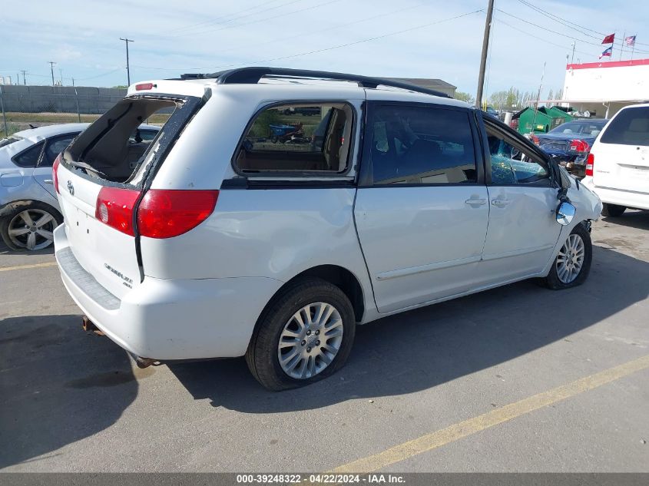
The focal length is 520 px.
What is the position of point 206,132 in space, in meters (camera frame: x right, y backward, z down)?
(-0.62, -2.74, -0.58)

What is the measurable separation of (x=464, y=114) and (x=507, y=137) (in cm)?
62

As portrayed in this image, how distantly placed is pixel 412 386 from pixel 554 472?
0.98 m

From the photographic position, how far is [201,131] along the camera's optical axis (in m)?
2.73

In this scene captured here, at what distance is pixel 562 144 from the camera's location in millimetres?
12969

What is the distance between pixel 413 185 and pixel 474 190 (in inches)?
24.4

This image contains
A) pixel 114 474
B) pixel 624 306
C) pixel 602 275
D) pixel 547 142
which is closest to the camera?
pixel 114 474

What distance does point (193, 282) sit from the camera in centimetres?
268

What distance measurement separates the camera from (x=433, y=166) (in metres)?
3.79

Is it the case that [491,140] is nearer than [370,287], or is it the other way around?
[370,287]

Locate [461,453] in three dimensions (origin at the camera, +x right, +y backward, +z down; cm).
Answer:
(73, -275, 111)

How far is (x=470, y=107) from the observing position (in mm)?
4094

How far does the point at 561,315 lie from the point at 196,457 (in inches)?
134

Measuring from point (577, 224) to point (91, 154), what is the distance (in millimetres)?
4431

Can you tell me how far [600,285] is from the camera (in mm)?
5457

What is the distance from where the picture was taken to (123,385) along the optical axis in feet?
10.7

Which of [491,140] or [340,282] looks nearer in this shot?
[340,282]

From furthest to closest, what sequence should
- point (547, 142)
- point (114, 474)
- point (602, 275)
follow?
1. point (547, 142)
2. point (602, 275)
3. point (114, 474)

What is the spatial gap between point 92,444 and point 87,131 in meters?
2.24

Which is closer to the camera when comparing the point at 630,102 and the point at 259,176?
the point at 259,176

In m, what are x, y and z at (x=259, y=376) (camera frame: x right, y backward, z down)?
(-0.39, -3.12, 0.80)

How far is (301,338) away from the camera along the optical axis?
3.22 m

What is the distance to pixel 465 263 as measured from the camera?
4.01m
